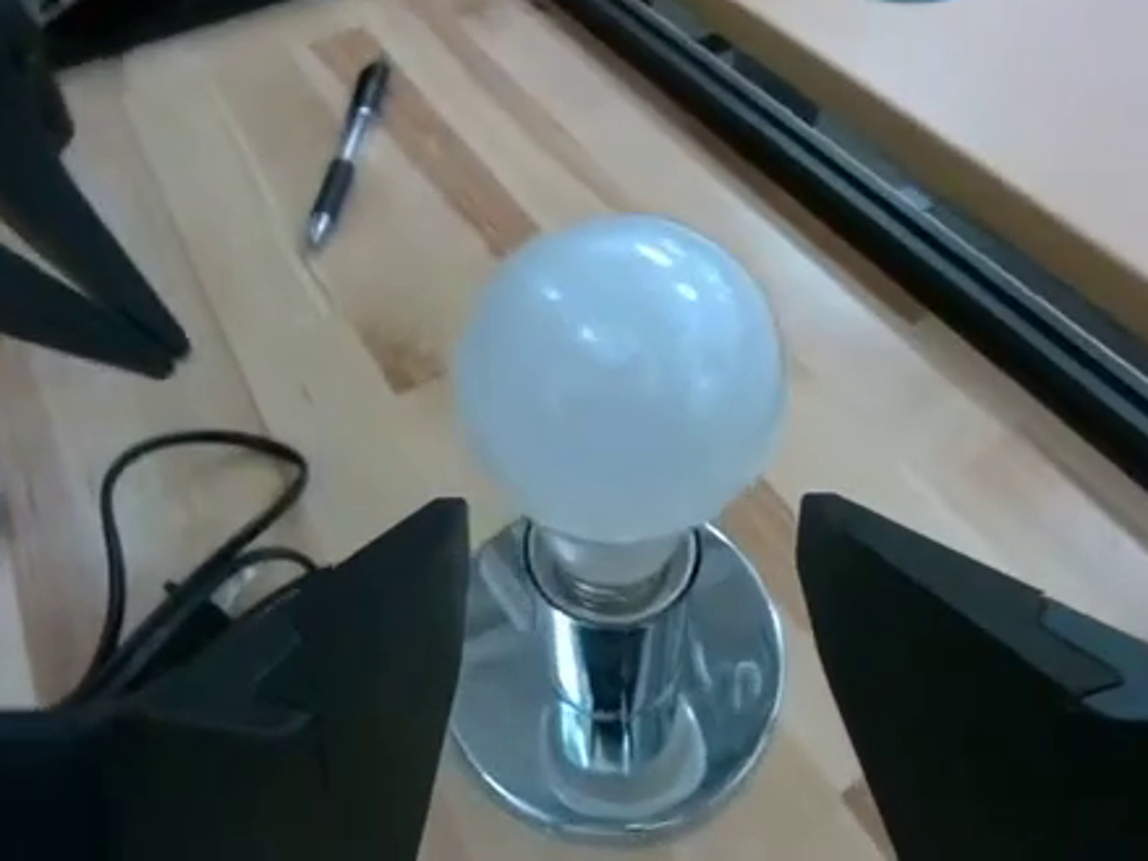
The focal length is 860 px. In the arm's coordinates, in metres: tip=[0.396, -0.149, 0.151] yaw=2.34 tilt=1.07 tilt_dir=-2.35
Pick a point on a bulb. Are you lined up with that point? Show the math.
Bulb: at (621, 393)
Going straight down, the gripper lands at: (648, 824)
Offset right in the picture: about -0.005 m
Offset up in the picture: about 0.025 m
Picture right, in the arm's axes = (cos(yaw), sin(yaw)) = (cos(2.34), sin(2.34)) = (-0.696, 0.718)
Picture up, in the arm's axes = (-sin(yaw), cos(yaw)) = (-0.718, -0.696)
Move = offset right * picture right + offset up * picture up = -0.005 * (-0.696, 0.718) + 0.025 * (-0.718, -0.696) = (-0.014, -0.021) m
Target = tip + move = (0.396, -0.149) + (-0.014, -0.021) = (0.382, -0.170) m
Distance to move = sqrt((-0.014)^2 + (-0.021)^2) = 0.025 m
Lined up (within 0.02 m)? 0.025 >= 0.02, so no
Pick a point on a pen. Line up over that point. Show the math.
Pen: at (377, 74)
Going straight down, the gripper lands at: (648, 824)
Offset right in the picture: about -0.124 m
Offset up in the picture: about 0.358 m
Picture right, in the arm's axes = (cos(yaw), sin(yaw)) = (cos(2.34), sin(2.34)) = (-0.696, 0.718)
Picture up, in the arm's axes = (-sin(yaw), cos(yaw)) = (-0.718, -0.696)
Move = offset right * picture right + offset up * picture up = -0.124 * (-0.696, 0.718) + 0.358 * (-0.718, -0.696) = (-0.171, -0.338) m
Target = tip + move = (0.396, -0.149) + (-0.171, -0.338) = (0.225, -0.487) m
Distance to move = sqrt((-0.171)^2 + (-0.338)^2) = 0.379 m
Lined up before moving (within 0.02 m)? 0.379 >= 0.02, so no
